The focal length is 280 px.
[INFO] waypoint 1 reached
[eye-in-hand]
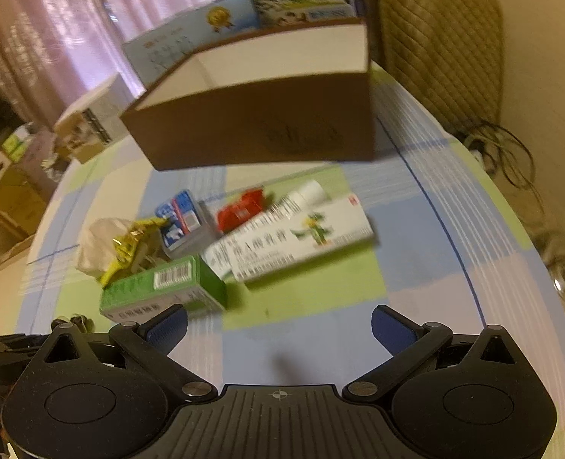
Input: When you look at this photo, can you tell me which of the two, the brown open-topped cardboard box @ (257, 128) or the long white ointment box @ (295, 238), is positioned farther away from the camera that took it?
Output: The brown open-topped cardboard box
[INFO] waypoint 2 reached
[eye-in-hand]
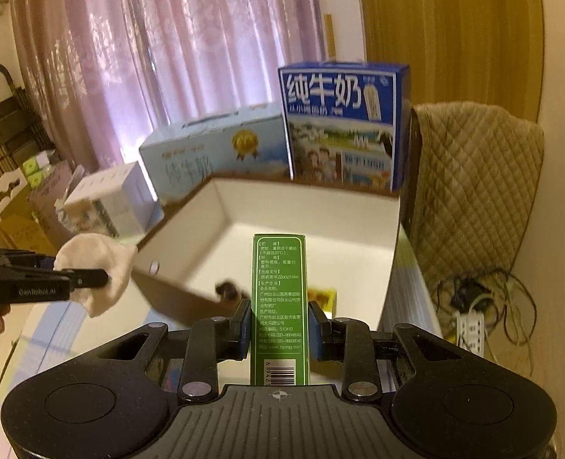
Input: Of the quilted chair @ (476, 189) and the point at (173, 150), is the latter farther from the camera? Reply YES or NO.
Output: NO
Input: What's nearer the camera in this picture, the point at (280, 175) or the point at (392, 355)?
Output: The point at (392, 355)
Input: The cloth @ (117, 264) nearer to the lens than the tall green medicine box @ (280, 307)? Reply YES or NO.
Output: NO
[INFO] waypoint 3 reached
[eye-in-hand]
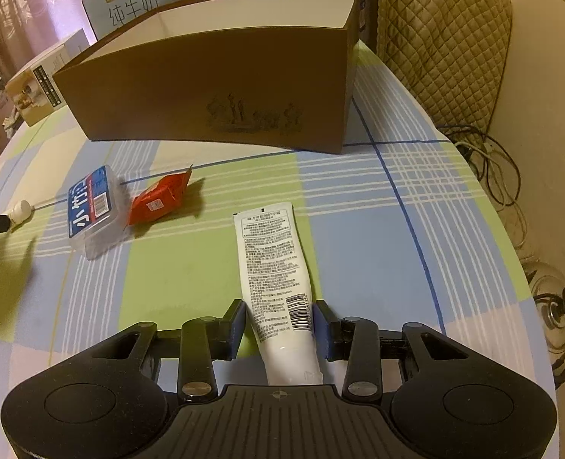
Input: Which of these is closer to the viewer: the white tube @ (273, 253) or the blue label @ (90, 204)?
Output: The white tube
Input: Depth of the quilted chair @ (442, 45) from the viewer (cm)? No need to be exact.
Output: 48 cm
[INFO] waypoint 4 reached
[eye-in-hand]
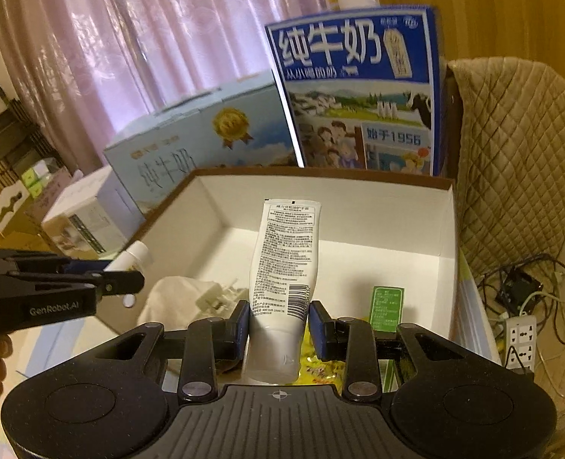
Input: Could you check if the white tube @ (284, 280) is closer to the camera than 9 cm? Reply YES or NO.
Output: NO
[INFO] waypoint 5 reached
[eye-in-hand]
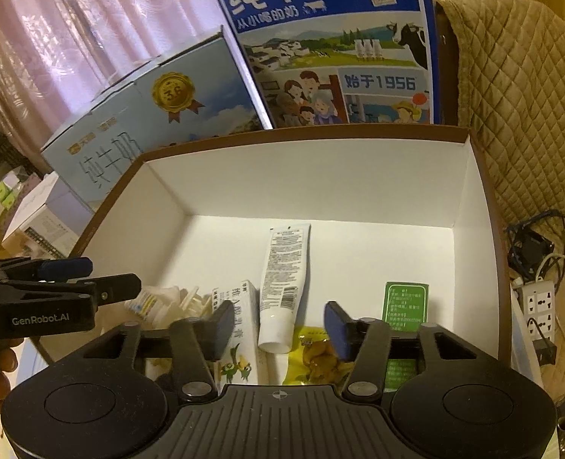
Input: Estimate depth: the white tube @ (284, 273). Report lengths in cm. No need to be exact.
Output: 27 cm
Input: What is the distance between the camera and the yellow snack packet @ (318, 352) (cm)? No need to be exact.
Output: 20 cm
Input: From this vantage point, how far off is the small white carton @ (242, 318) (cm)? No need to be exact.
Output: 23 cm
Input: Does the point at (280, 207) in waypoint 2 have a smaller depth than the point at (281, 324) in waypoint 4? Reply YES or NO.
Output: NO
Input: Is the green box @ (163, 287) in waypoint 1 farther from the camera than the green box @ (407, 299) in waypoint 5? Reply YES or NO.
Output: YES
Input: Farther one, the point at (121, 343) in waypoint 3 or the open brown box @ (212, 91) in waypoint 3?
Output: The open brown box @ (212, 91) in waypoint 3
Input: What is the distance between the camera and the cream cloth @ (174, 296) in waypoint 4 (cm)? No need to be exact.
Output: 32 cm
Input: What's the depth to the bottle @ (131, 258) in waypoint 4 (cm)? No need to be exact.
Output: 21 cm
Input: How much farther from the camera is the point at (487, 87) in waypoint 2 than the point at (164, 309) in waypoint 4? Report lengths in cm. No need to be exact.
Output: 15 cm
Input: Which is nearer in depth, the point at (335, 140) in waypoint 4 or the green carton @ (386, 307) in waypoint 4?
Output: The green carton @ (386, 307) in waypoint 4
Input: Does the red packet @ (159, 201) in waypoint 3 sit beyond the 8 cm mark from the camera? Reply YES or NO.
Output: YES
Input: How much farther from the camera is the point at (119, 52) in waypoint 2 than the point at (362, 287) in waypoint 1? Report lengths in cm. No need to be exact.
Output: 87 cm
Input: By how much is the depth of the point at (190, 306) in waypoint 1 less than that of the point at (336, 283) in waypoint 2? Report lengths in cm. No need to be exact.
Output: 19 cm
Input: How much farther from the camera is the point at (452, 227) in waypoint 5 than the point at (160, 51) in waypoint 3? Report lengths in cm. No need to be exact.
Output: 5 cm
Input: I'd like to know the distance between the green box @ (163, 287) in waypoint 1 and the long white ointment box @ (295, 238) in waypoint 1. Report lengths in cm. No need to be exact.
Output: 12 cm
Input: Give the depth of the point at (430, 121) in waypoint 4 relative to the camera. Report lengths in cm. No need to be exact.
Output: 29 cm
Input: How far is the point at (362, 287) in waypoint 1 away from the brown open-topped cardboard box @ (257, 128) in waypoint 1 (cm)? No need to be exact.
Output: 21 cm
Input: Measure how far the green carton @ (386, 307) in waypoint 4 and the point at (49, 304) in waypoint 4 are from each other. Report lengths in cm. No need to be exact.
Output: 25 cm
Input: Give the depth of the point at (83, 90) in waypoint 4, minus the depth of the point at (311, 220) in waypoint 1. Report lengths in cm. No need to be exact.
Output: 90 cm
